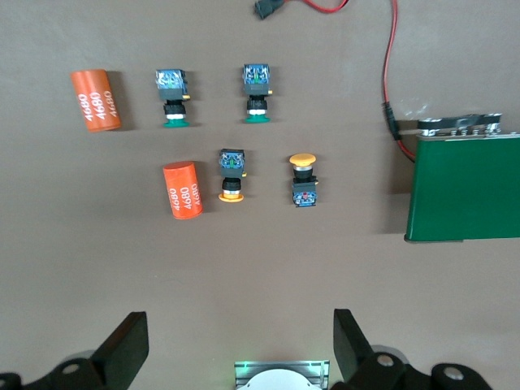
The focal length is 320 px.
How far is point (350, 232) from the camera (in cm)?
53.5
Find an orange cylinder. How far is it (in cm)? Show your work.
Position in the image: (91, 84)
Opposite edges: (87, 70), (104, 130)
Size in pixels = sqrt((104 - 87)^2 + (130 - 70)^2) = 62 px
True size: about 7.9 cm
Distance from the camera = focal length * true size / size in pixels = 320 * 7.9 / 62 = 40.8 cm
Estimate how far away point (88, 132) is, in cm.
47.8
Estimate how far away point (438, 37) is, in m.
0.428
